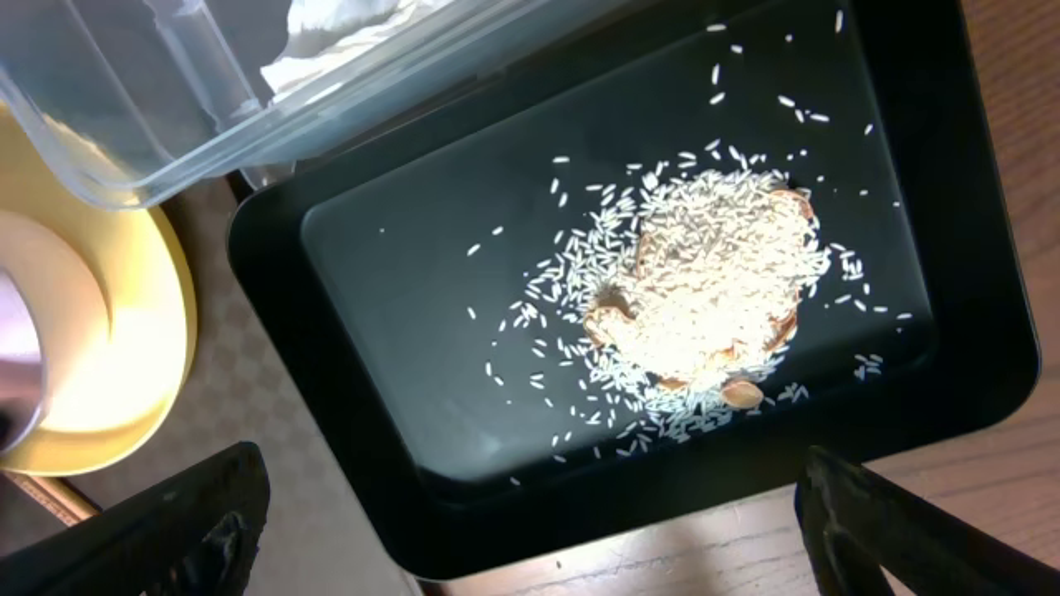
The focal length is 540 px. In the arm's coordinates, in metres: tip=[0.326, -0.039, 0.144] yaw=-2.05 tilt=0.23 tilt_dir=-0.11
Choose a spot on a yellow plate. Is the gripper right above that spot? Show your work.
Yellow plate: pixel (126, 245)
Where the gripper would land: (554, 300)
Offset right in the image ≈ -0.205 m
Offset up in the image ≈ 0.022 m
Image right, in the arm's axes = (cos(yaw), sin(yaw)) = (cos(-2.05), sin(-2.05)) = (-0.461, -0.887)
Image up, in the arm's axes = (-sin(yaw), cos(yaw)) = (0.887, -0.461)
Move = offset right * image right + offset up * image up = -0.205 * (-0.461, -0.887) + 0.022 * (0.887, -0.461) = (0.114, 0.172) m
Target = tip + move = (0.326, -0.039) + (0.114, 0.172) = (0.440, 0.133) m
Length of the move = sqrt(0.114^2 + 0.172^2) = 0.206 m
Lined up (within 0.02 m)? 0.206 >= 0.02, so no
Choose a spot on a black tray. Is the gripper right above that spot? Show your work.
Black tray: pixel (351, 239)
Where the gripper would land: (554, 300)
Offset right in the image ≈ -0.094 m
Offset up in the image ≈ 0.027 m
Image right, in the arm's axes = (cos(yaw), sin(yaw)) = (cos(-2.05), sin(-2.05)) = (-0.461, -0.887)
Image up, in the arm's axes = (-sin(yaw), cos(yaw)) = (0.887, -0.461)
Move = offset right * image right + offset up * image up = -0.094 * (-0.461, -0.887) + 0.027 * (0.887, -0.461) = (0.067, 0.071) m
Target = tip + move = (0.326, -0.039) + (0.067, 0.071) = (0.393, 0.032) m
Length of the move = sqrt(0.067^2 + 0.071^2) = 0.098 m
Lined up (within 0.02 m)? 0.098 >= 0.02, so no
